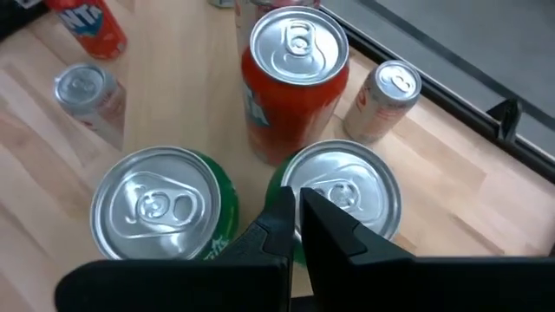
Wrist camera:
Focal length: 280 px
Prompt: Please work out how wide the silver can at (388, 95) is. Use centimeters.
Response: About 6 centimeters.

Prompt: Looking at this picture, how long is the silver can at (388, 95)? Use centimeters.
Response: About 12 centimeters.

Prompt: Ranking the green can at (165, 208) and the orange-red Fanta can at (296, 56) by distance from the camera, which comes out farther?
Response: The orange-red Fanta can.

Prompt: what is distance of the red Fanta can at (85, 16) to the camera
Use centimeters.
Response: About 37 centimeters.

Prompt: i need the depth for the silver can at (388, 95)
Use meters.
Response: About 0.32 meters.

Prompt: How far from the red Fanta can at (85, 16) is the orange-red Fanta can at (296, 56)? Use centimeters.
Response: About 37 centimeters.

